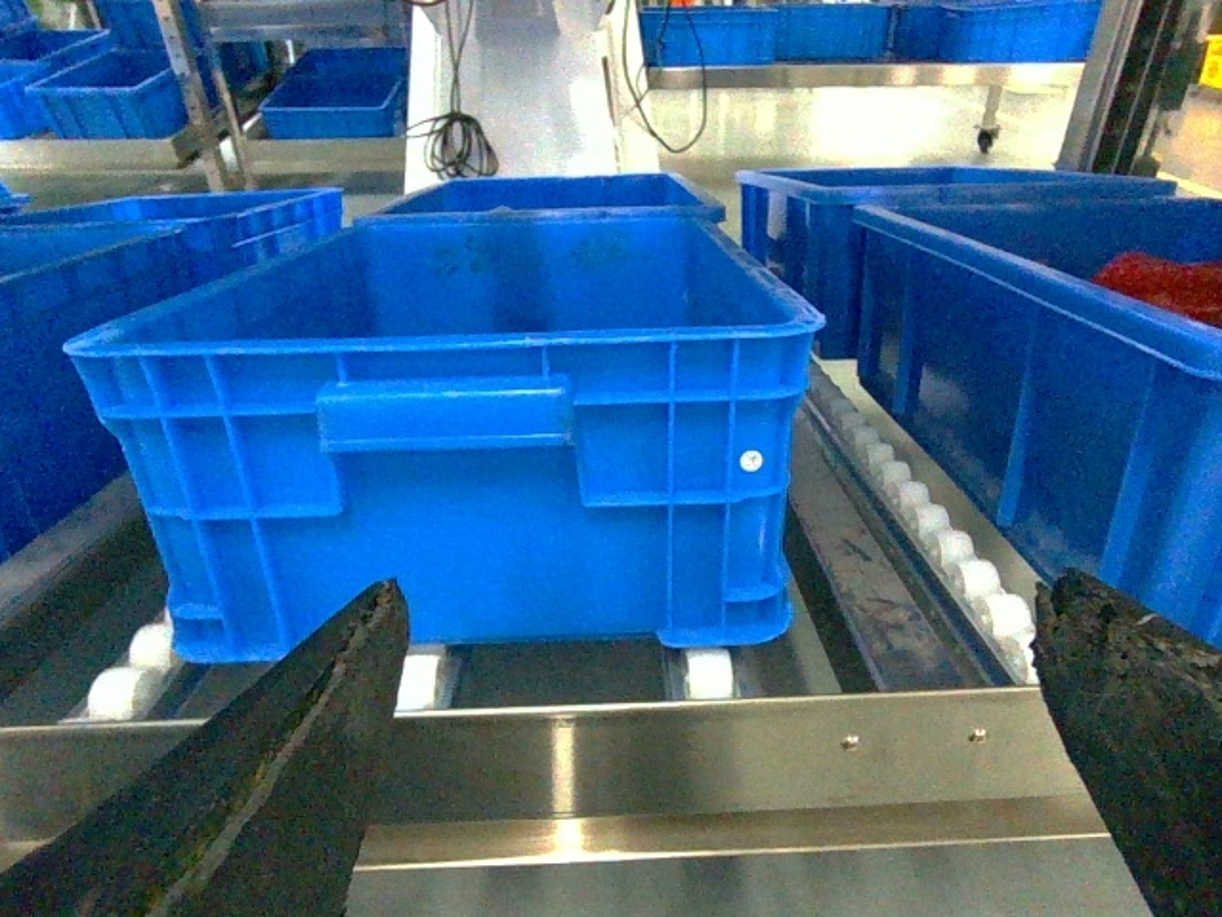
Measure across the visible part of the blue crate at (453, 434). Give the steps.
Real span ≈ 29.0 cm
Edge pixels: (124, 445), (790, 423)
Span in the image = √((790 - 124)² + (445 - 423)²) = 666 px
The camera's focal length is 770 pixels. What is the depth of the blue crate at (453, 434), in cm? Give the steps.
Distance from the camera = focal length · real span / span in the image = 770 · 29.0 / 666 = 33.5 cm
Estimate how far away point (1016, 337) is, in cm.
44.2
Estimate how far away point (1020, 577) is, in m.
0.47
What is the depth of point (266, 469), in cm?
32.7
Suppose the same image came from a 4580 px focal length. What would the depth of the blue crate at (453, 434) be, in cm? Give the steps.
Distance from the camera = focal length · real span / span in the image = 4580 · 29.0 / 666 = 199.4 cm
